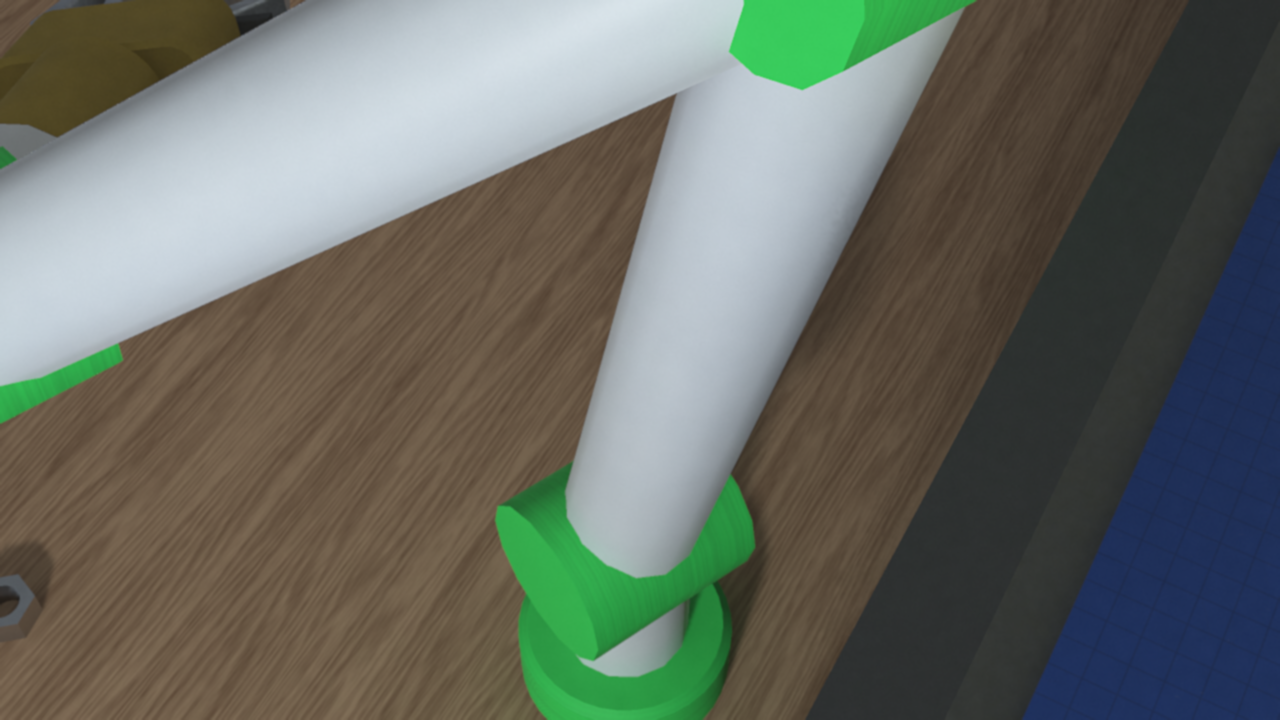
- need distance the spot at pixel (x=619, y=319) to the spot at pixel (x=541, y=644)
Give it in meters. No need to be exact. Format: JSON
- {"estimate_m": 0.26}
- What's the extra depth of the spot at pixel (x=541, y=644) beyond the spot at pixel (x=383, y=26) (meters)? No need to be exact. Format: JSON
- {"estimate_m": 0.36}
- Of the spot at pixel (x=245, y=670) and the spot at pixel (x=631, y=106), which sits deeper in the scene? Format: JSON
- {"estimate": "spot at pixel (x=245, y=670)"}
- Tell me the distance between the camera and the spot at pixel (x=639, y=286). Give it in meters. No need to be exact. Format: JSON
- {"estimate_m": 0.47}
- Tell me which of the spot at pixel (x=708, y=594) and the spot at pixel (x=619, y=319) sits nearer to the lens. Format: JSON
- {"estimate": "spot at pixel (x=619, y=319)"}
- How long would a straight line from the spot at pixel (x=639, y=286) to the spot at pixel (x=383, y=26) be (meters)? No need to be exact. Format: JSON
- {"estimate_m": 0.13}
